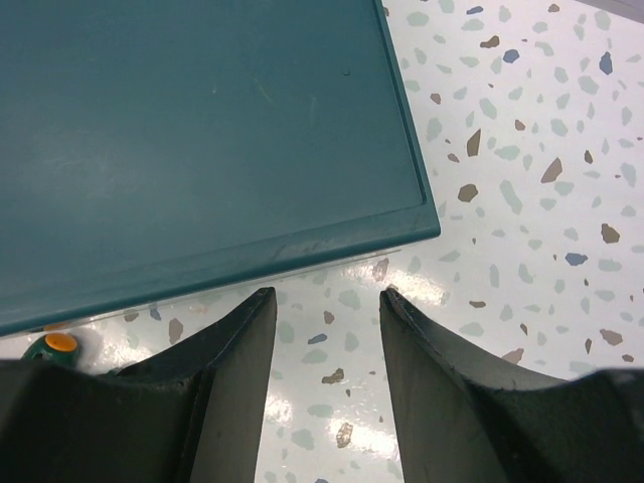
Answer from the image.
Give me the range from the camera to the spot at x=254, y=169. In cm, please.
About 17.6 cm.
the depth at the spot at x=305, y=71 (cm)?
Looks like 18.1 cm.
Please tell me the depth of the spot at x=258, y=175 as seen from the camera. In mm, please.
The depth is 176 mm.
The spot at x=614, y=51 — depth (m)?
Approximately 0.363 m.
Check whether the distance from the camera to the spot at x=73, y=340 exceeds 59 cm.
no
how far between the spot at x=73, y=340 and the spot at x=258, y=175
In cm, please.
About 23.8 cm, straight-line.
